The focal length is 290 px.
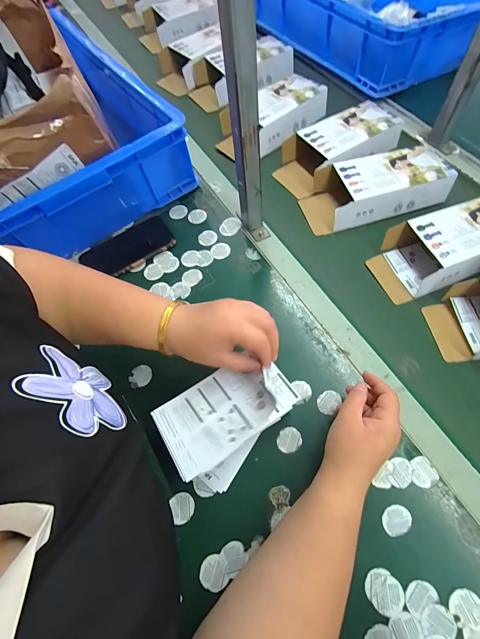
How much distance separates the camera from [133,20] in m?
0.98

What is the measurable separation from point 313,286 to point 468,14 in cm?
66.6

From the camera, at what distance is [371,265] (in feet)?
1.57

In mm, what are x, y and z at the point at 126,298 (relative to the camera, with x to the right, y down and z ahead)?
(-123, -20, 339)

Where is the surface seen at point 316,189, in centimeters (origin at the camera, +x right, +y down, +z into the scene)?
(14.6, -23.8, 56.8)

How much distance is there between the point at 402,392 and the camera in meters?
0.37

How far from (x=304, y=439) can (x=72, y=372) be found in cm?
27.0

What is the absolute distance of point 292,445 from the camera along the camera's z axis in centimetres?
35.6

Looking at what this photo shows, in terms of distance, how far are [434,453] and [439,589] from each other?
0.444 ft

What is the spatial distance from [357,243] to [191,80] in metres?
0.60

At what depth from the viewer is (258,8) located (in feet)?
2.71

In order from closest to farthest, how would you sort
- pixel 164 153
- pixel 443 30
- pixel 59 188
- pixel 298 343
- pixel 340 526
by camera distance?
pixel 340 526
pixel 298 343
pixel 59 188
pixel 164 153
pixel 443 30

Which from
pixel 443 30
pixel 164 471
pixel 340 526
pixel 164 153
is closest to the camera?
pixel 340 526

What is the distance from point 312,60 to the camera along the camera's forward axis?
0.76 metres

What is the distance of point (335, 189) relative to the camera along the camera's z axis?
553 mm

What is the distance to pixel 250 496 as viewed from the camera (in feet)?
1.10

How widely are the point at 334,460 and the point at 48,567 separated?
24.3 centimetres

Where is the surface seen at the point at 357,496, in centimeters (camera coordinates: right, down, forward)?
(11.7, 17.8, 26.7)

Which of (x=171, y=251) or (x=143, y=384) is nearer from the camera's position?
(x=143, y=384)

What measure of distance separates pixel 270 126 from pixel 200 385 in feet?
1.75

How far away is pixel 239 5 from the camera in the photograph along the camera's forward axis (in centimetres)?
31.0

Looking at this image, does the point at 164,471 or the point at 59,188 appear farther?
the point at 59,188

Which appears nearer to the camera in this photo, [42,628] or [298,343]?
[42,628]
